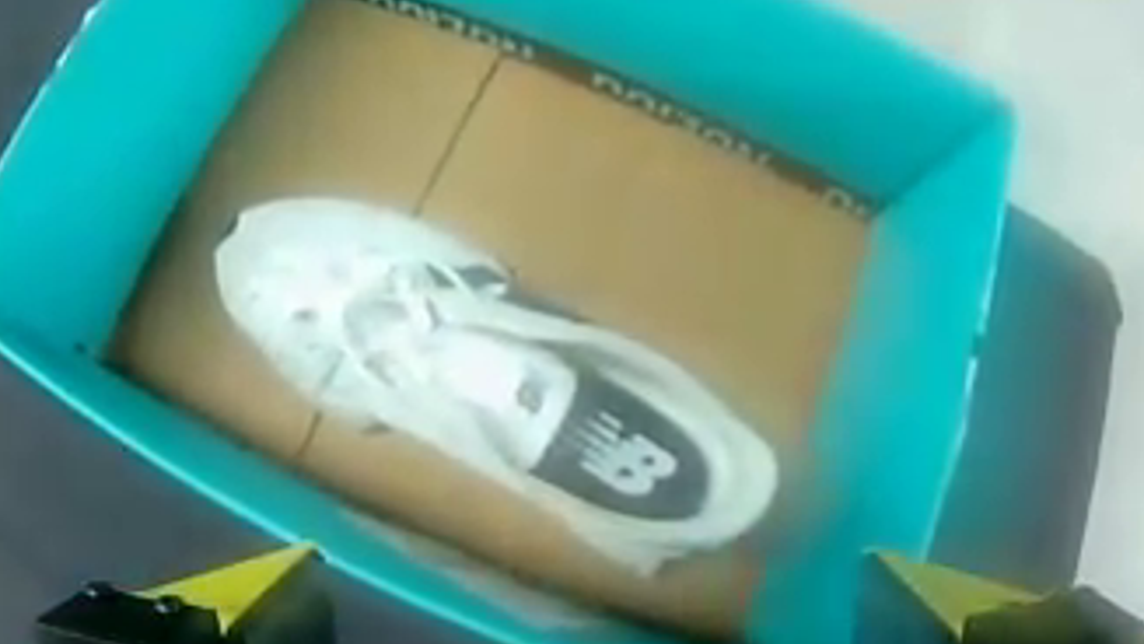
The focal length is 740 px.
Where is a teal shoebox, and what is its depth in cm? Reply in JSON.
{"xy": [739, 47], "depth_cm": 34.8}
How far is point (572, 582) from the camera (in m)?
0.360
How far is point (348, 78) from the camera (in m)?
0.422
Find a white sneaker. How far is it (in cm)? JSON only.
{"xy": [383, 316], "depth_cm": 30.9}
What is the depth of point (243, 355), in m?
0.371
